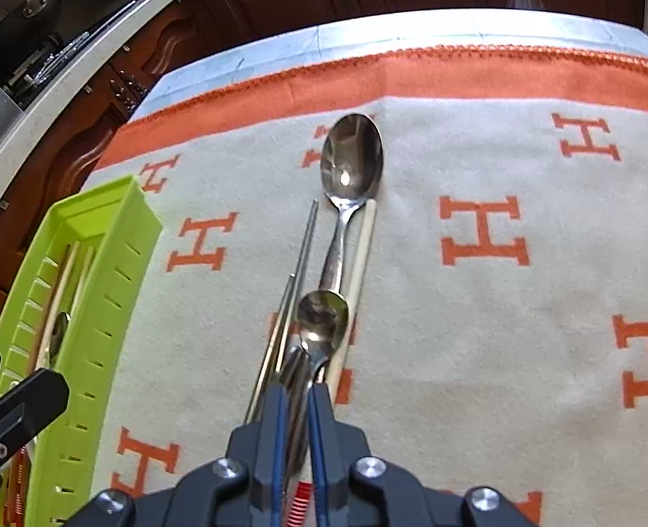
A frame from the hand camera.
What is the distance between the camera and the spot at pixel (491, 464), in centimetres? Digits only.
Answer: 12.5
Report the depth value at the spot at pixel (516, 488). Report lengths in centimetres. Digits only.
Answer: 11.6
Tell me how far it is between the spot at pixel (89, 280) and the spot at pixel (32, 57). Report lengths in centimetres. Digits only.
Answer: 75.3
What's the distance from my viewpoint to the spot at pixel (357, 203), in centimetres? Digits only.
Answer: 21.4
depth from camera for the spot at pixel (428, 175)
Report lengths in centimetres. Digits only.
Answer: 21.5
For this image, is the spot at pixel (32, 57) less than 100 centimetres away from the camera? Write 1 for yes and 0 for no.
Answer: 1
